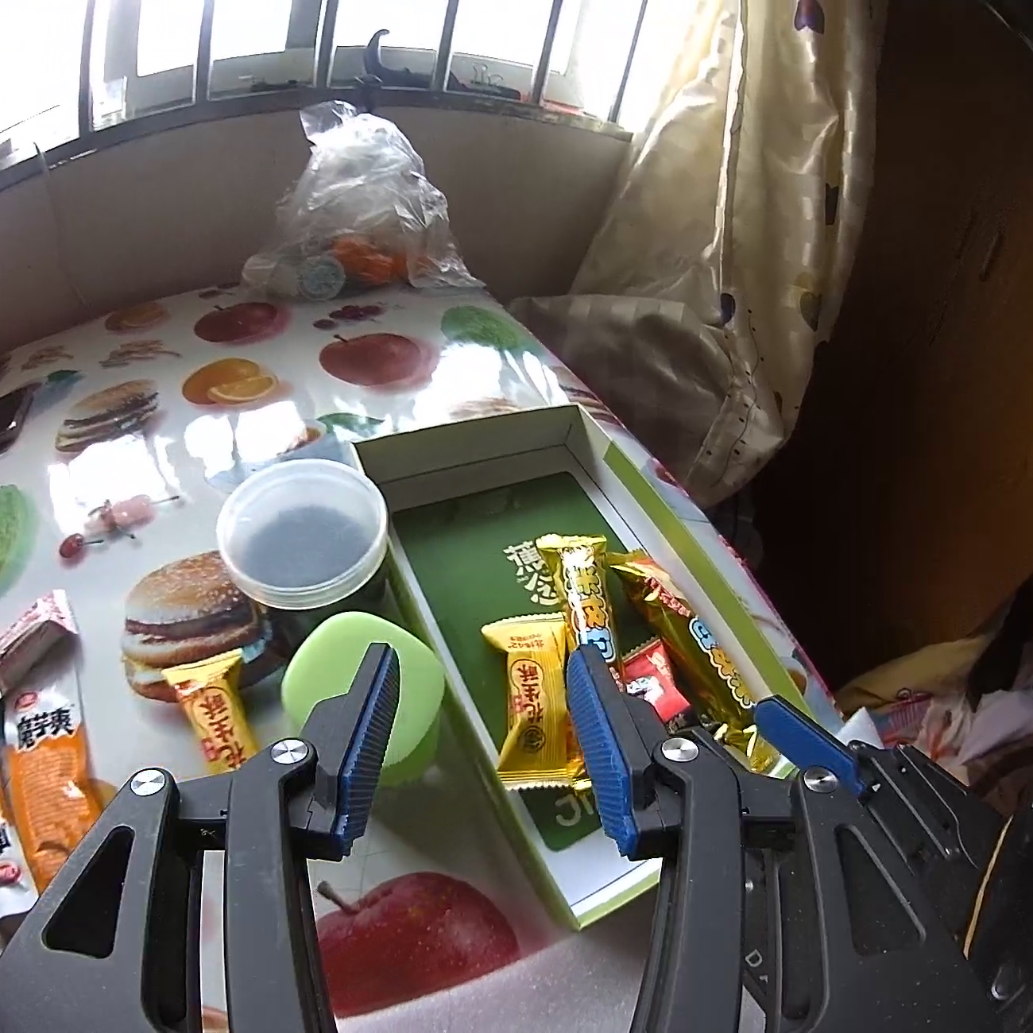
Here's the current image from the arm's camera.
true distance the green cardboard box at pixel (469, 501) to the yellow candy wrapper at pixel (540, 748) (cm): 14.5
